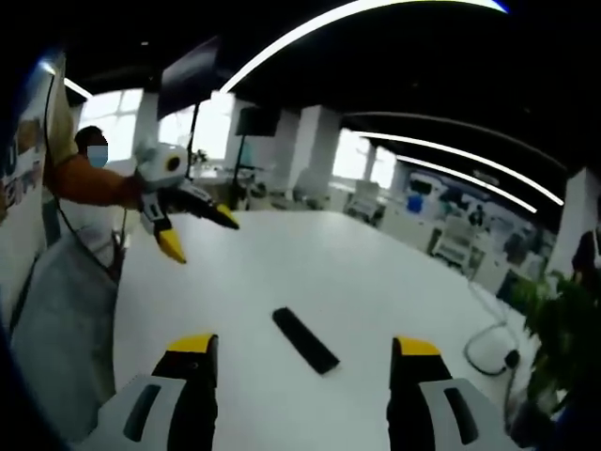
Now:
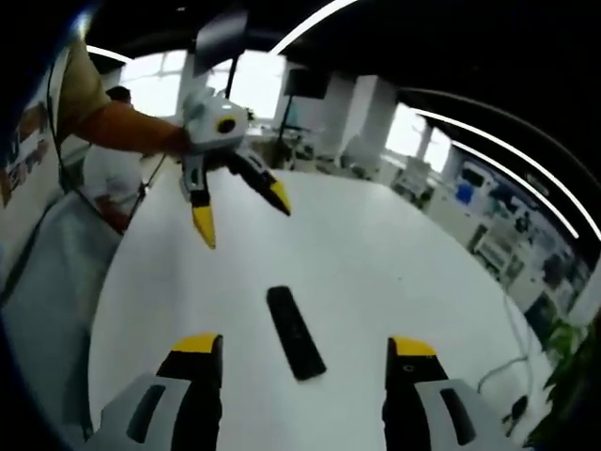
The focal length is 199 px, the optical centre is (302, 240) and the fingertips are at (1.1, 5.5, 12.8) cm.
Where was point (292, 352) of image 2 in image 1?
[306, 353]
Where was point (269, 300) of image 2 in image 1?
[276, 318]
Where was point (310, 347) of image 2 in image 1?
[321, 347]
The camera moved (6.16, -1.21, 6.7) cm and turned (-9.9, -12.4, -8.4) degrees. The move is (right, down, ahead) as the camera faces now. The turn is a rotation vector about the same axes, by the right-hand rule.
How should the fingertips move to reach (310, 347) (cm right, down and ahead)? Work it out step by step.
Same point in image 1: (321, 347)
Lens distortion: significant, but it mostly cancels in the depth
With the camera's turn undone = (321, 347) rotated by (9.9, 12.4, 8.4) degrees = (350, 314)
Disparity in x = 350 - 310 = 40 px
Pixels from centre = 350 - 302 = 48 px
Depth = (focal length · move right - pixels from centre · move ahead) / disparity = (199 · 6.16 - 48 · 6.7) / 40 = (1225.84 - 321.6) / 40 = 904.24 / 40 = 22.6 cm
Right of the camera ≈ 1.1 cm
Down from the camera ≈ 13.4 cm
From the fingertips = (right, down, depth) - fingertips = (1.1, 13.4, 22.6) - (1.1, 5.5, 12.8) = (0.0, 7.9, 9.8) cm
Between the fingers? no
